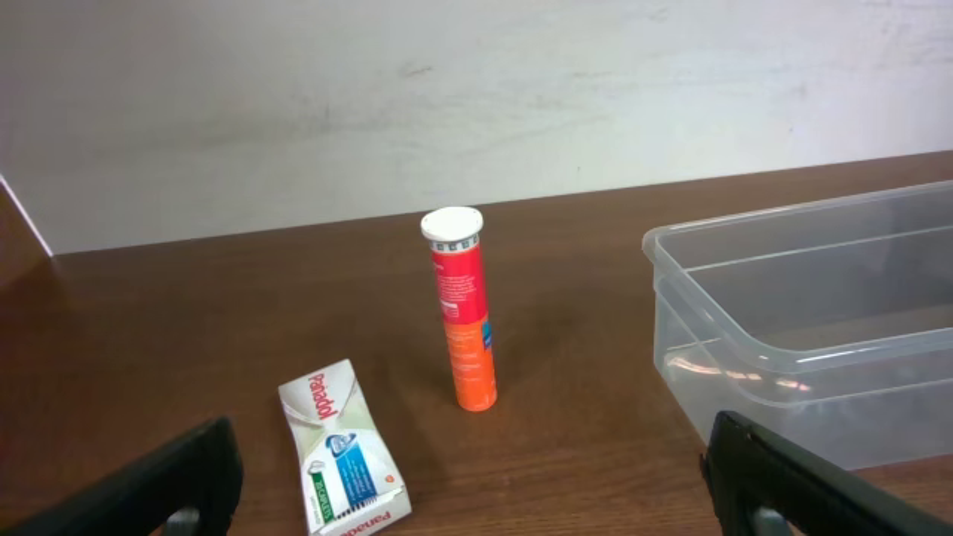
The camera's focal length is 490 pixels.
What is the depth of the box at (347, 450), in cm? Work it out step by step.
True span ~ 4.6 cm
Endpoints: (299, 466), (381, 439)
Apparent span = sqrt((381 - 299)**2 + (466 - 439)**2) = 86 px
Distance from the camera = focal length * true span / apparent span = 490 * 4.6 / 86 = 26.2 cm
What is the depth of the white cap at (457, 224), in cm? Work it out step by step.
True span ~ 3.3 cm
Endpoints: (422, 224), (481, 224)
Apparent span = 481 - 422 = 59 px
Distance from the camera = focal length * true span / apparent span = 490 * 3.3 / 59 = 27.4 cm
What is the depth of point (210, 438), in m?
0.085
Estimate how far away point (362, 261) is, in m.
0.532
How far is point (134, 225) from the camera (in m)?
0.639
